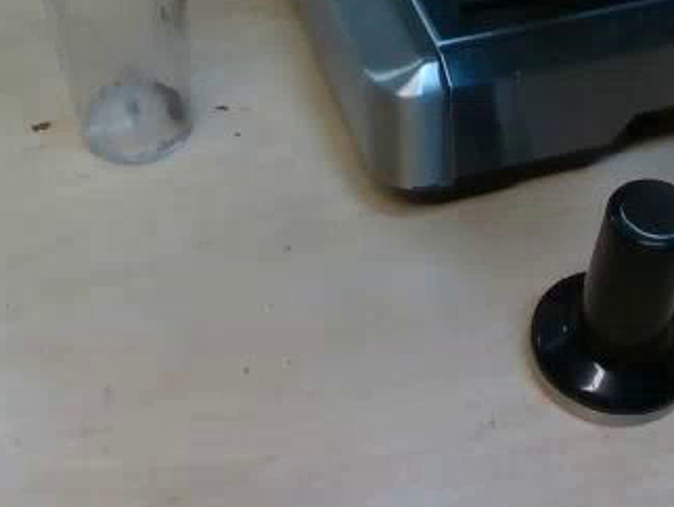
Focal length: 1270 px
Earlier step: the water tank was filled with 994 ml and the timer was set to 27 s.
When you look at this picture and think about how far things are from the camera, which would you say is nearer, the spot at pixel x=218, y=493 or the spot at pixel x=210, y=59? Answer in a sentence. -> Checking the spot at pixel x=218, y=493 against the spot at pixel x=210, y=59, the one with less depth is the spot at pixel x=218, y=493.
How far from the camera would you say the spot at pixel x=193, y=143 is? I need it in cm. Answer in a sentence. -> The camera's distance to the spot at pixel x=193, y=143 comes out to 44.6 cm.
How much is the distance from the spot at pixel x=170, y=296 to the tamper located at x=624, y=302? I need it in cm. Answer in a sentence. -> The real-world distance between the spot at pixel x=170, y=296 and the tamper located at x=624, y=302 is approximately 14.1 cm.
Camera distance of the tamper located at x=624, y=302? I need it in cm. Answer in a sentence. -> The z-distance from the camera to the tamper located at x=624, y=302 is 35.4 cm.
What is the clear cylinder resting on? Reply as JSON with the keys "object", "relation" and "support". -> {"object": "clear cylinder", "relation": "on", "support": "light wooden surface"}
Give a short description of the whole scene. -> A pale wooden surface with a few dark specks fills most of the view. A clear cylinder is at the upper left, and the corner of a silver and dark machine is at the upper right. A black tamper with a wide round base is at the right edge, partly cut off.
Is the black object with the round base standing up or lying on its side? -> It is standing upright on its base.
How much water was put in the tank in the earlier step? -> 994 ml
